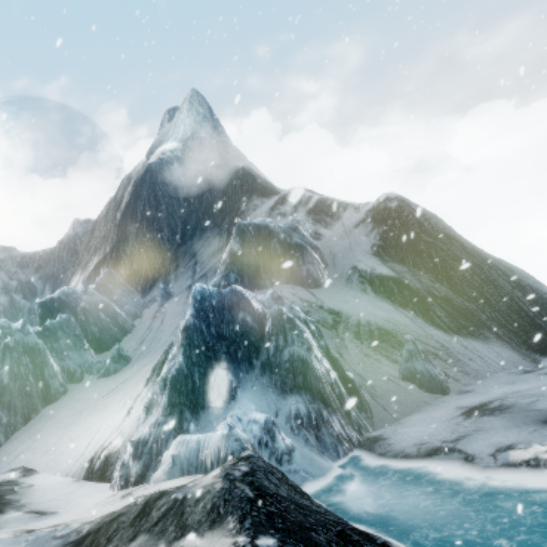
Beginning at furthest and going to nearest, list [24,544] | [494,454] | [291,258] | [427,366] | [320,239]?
[320,239], [291,258], [427,366], [494,454], [24,544]

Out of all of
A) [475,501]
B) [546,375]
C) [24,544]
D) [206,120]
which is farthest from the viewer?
[206,120]

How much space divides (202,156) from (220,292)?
100 ft

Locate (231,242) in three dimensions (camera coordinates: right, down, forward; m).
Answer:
(-2.38, -1.65, 25.38)

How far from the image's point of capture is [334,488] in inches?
425

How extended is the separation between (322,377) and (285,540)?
29.9 ft

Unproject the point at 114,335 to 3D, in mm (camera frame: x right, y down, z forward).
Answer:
(-10278, 4016, 29171)

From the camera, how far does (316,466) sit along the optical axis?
38.3ft

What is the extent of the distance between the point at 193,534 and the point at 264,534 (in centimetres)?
110

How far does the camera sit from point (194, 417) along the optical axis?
1408cm

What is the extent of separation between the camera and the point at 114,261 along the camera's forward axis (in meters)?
37.5

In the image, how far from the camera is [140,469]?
40.7ft

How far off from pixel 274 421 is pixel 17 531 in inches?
258

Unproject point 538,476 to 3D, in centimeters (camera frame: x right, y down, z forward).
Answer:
(459, 362, 927)

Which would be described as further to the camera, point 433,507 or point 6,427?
point 6,427

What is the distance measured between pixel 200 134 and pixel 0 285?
4071 centimetres

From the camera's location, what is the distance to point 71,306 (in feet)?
99.2

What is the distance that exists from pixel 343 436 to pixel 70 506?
297 inches

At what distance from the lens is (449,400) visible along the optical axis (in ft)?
54.3

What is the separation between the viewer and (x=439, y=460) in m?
11.1

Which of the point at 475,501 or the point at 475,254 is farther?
the point at 475,254

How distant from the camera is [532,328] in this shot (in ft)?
76.8

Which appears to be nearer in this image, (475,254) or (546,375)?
(546,375)
